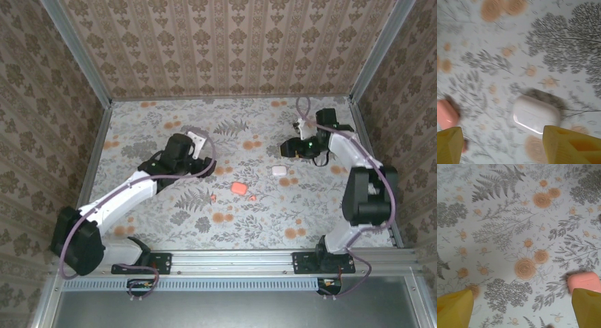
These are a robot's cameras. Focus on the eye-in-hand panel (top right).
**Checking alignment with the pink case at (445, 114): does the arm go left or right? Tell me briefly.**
Left, no doubt.

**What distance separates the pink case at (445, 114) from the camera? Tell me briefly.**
Looks like 25.9 centimetres.

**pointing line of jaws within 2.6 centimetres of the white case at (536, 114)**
no

